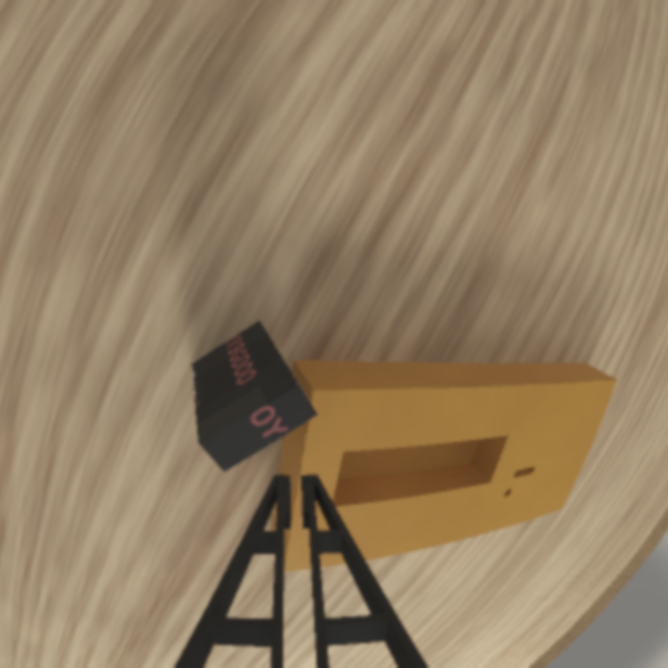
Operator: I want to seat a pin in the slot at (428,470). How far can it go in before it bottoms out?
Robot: 2.1 cm
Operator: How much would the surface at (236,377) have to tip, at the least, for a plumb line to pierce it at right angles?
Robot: 90 degrees
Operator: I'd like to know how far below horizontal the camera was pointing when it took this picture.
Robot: 63 degrees
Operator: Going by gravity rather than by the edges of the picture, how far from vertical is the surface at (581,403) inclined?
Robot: 90 degrees
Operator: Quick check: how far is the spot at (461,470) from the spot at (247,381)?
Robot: 15.2 cm
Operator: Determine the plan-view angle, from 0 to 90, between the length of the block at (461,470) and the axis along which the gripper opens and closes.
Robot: 8 degrees
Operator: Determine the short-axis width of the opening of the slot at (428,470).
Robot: 3.1 cm
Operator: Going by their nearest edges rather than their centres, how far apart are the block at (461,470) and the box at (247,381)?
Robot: 1.1 cm
